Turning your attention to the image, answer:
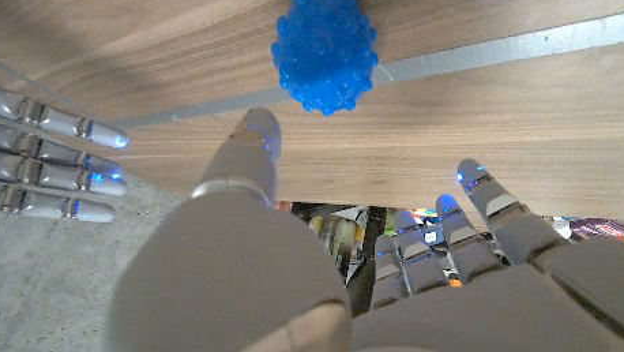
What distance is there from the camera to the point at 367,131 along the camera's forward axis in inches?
13.02

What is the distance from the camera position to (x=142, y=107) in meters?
0.452

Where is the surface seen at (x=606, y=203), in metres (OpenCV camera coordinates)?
(0.350, 0.029, 0.309)

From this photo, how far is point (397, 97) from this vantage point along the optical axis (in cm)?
26.9

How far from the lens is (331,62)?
0.596 feet

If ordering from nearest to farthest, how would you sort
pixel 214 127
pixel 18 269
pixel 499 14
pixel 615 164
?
pixel 499 14
pixel 615 164
pixel 214 127
pixel 18 269

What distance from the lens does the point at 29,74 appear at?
0.460 meters

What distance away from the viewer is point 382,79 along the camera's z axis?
256mm

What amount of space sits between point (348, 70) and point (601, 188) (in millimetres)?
319

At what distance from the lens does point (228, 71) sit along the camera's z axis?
1.037ft

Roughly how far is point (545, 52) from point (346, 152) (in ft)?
0.767

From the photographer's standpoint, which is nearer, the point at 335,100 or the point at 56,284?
the point at 335,100

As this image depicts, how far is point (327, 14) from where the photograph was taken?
17.8 centimetres

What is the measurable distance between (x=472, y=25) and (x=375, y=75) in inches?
3.25

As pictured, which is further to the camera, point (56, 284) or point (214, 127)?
point (56, 284)

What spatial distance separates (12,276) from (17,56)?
43.8 cm

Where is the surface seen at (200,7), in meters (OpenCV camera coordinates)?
(-0.080, -0.115, 0.257)

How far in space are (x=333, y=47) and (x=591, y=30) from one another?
6.04 inches

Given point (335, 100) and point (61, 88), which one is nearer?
point (335, 100)

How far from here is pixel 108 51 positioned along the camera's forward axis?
0.353m

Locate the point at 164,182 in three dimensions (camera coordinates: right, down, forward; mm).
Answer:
(-353, 19, 807)

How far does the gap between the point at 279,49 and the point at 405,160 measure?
0.717 feet

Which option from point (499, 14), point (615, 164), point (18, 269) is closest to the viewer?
point (499, 14)
